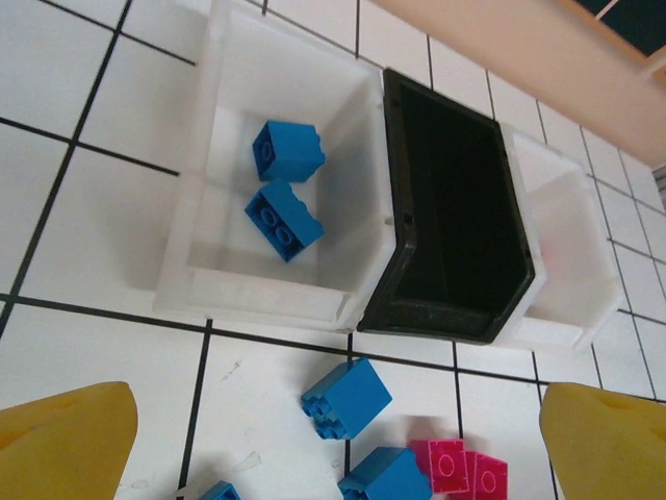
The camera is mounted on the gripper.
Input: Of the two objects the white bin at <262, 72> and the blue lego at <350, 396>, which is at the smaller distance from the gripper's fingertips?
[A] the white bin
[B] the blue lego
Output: [B] the blue lego
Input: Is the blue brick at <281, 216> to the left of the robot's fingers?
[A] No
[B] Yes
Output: [B] Yes
